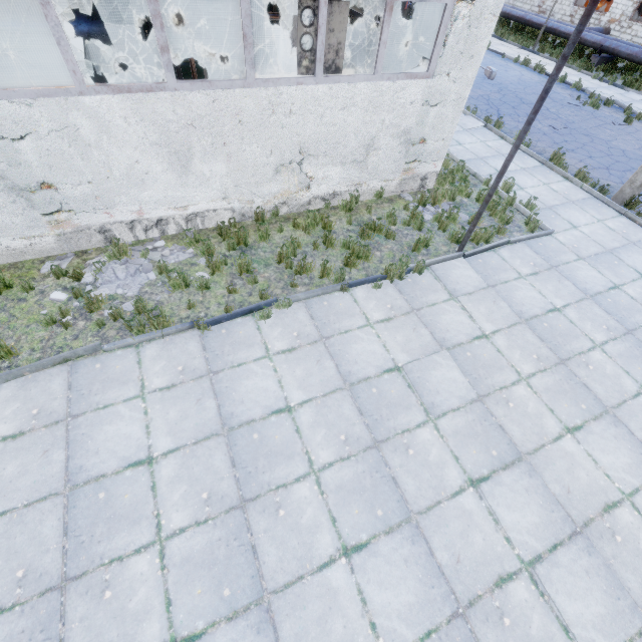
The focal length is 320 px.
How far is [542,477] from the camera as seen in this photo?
4.66 meters

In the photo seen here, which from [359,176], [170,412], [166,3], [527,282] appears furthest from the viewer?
[166,3]

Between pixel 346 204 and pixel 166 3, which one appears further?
pixel 166 3

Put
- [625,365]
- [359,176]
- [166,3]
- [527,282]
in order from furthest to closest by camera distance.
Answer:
[166,3], [359,176], [527,282], [625,365]

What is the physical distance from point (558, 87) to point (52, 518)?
2489 centimetres

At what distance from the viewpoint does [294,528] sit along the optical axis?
13.2ft

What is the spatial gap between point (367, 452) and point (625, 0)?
34252mm

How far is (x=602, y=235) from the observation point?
8641mm

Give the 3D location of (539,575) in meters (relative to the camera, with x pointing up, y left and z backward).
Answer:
(-3.09, -2.65, -3.90)

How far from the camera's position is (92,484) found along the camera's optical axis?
414 cm

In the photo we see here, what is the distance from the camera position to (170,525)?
3947 millimetres

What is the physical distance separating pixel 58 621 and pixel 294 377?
3.74 meters

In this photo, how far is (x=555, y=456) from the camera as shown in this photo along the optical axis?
486 cm

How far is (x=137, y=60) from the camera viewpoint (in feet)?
28.2

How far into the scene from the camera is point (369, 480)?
14.6 feet

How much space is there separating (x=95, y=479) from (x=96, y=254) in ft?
15.0

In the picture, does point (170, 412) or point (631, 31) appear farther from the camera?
point (631, 31)

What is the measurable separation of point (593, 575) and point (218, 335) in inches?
243

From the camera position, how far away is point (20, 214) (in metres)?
5.77

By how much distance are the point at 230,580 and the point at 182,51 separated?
65.3 feet

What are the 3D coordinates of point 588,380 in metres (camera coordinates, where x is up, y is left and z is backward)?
(-1.07, -4.79, -5.75)

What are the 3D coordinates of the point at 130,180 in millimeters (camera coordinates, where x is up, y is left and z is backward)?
(2665, 3595, -6070)
